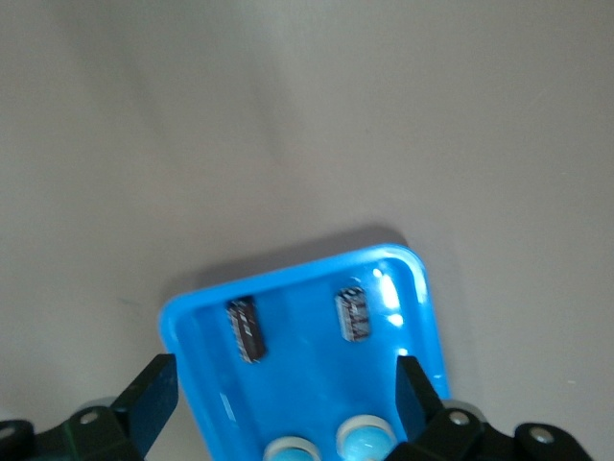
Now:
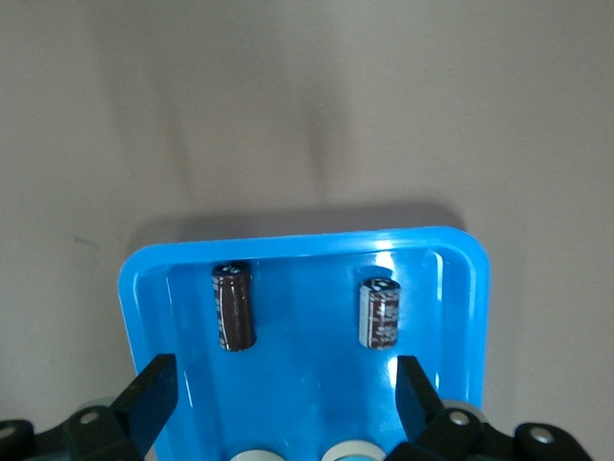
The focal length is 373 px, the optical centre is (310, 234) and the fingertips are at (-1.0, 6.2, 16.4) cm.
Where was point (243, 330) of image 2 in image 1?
[257, 346]
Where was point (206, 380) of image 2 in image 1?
[236, 388]
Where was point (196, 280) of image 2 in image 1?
[215, 316]
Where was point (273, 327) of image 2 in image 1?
[280, 338]
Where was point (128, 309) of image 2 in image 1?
[169, 346]
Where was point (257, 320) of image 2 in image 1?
[266, 336]
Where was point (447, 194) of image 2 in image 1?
[387, 217]
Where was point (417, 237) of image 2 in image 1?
[371, 254]
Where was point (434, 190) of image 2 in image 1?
[376, 216]
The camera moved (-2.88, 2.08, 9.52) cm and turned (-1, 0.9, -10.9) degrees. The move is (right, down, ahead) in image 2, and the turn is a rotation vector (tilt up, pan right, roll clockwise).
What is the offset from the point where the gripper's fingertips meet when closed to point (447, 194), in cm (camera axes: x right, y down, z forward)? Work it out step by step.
Same point in image 1: (387, 217)
Lens distortion: small
With the camera's turn undone = (387, 217) rotated by (1, -0.9, 10.9) degrees = (383, 225)
Shift in x = 383 − 447 = -64 px
Pixels from centre = 383 − 310 = 73 px
Depth = (focal length × move right − pixels from centre × move ahead) / shift = (373 × (-2.88) − 73 × 9.52) / (-64) = (-1074.24 − 694.96) / (-64) = -1769.2 / (-64) = 27.6 cm
Right of the camera = (x − centre x) × depth / focal length = (447 − 310) × 27.6 / 373 = 10.1 cm
Down from the camera = (y − centre y) × depth / focal length = (194 − 234) × 27.6 / 373 = -3.0 cm
Offset = (right, down, depth) − fingertips = (10.1, -3.0, 27.6) − (-1.0, 6.2, 16.4) = (11.1, -9.2, 11.2) cm
Between the fingers? no
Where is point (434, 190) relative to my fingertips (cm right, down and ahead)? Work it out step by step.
Same point in image 1: (376, 216)
Lens distortion: small
With the camera's turn undone = (376, 216) rotated by (1, -0.9, 10.9) degrees = (373, 222)
Shift in x = 373 − 434 = -61 px
Pixels from centre = 373 − 310 = 63 px
Depth = (focal length × move right − pixels from centre × move ahead) / shift = (373 × (-2.88) − 63 × 9.52) / (-61) = (-1074.24 − 599.76) / (-61) = -1674 / (-61) = 27.4 cm
Right of the camera = (x − centre x) × depth / focal length = (434 − 310) × 27.4 / 373 = 9.1 cm
Down from the camera = (y − centre y) × depth / focal length = (190 − 234) × 27.4 / 373 = -3.2 cm
Offset = (right, down, depth) − fingertips = (9.1, -3.2, 27.4) − (-1.0, 6.2, 16.4) = (10.1, -9.4, 11.0) cm
Between the fingers? no
